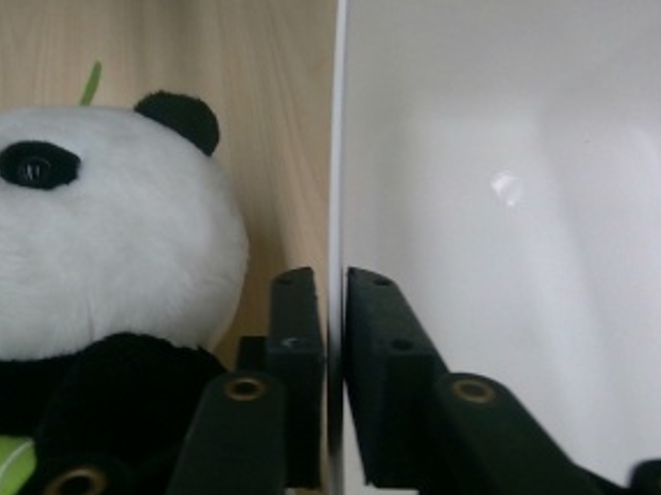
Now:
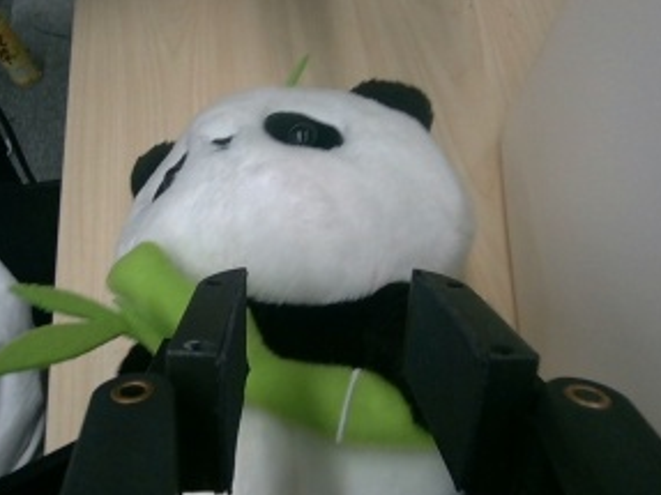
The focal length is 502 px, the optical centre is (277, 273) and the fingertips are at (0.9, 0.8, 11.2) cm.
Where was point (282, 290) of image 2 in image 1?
out of view
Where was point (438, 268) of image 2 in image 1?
[170, 314]
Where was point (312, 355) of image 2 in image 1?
out of view
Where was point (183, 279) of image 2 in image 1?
out of view
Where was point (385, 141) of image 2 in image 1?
[122, 176]
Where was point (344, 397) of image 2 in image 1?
out of view
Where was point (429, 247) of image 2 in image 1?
[157, 294]
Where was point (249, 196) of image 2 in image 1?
out of view
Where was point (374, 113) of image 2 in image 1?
[131, 140]
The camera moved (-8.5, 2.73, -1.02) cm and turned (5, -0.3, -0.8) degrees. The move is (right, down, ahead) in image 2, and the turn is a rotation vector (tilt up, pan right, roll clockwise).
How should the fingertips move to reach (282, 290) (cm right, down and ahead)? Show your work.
Match in image 1: out of view, so can't triangulate
Depth by eye ≈ 14.9 cm
Right of the camera = (x - centre x) * depth / focal length = (282 - 277) * 14.9 / 502 = 0.1 cm
Down from the camera = (y - centre y) * depth / focal length = (290 - 273) * 14.9 / 502 = 0.5 cm
Offset = (right, down, depth) - fingertips = (0.1, 0.5, 14.9) - (0.9, 0.8, 11.2) = (-0.8, -0.3, 3.7) cm
Would closing now pinch that exact spot? no
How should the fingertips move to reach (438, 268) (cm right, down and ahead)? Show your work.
Match in image 1: (170, 314)
Lens distortion: small
Corrected for the turn = (170, 314) rotated by (-5, 0.3, 0.8) degrees = (171, 357)
Shift in x = 171 - 438 = -267 px
Pixels from centre = 171 - 277 = -106 px
Depth = (focal length * move right - pixels from centre * move ahead) / shift = (502 * (-8.5) - (-106) * (-1.02)) / (-267) = (-4267 - 108.12) / (-267) = -4375.12 / (-267) = 16.4 cm
Right of the camera = (x - centre x) * depth / focal length = (438 - 277) * 16.4 / 502 = 5.3 cm
Down from the camera = (y - centre y) * depth / focal length = (268 - 273) * 16.4 / 502 = -0.2 cm
Offset = (right, down, depth) - fingertips = (5.3, -0.2, 16.4) - (0.9, 0.8, 11.2) = (4.4, -1.0, 5.2) cm
Would closing now pinch that exact spot? no
